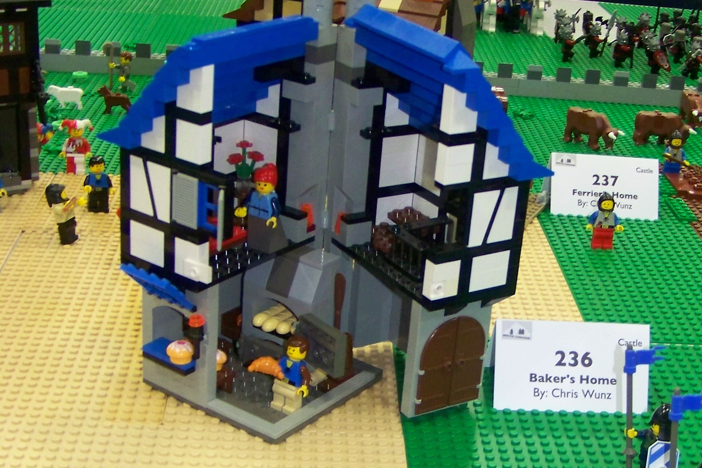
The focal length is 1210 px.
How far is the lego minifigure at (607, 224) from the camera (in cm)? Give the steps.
Edges: (600, 195), (612, 247)
Actual size ≈ 4.1 cm
Size in pixels = √((612 − 600)² + (247 − 195)²) = 53 px
Distance = focal length × actual size / size in pixels = 1210 × 4.1 / 53 = 93.6 cm
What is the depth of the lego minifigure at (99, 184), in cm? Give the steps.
Edges: (97, 155), (97, 212)
Actual size ≈ 4.2 cm
Size in pixels = 212 − 155 = 57 px
Distance = focal length × actual size / size in pixels = 1210 × 4.2 / 57 = 89.2 cm
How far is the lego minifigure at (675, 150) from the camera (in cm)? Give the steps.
Edges: (676, 131), (672, 174)
Actual size ≈ 3.9 cm
Size in pixels = √((676 − 672)² + (174 − 131)²) = 43 px
Distance = focal length × actual size / size in pixels = 1210 × 3.9 / 43 = 109.7 cm
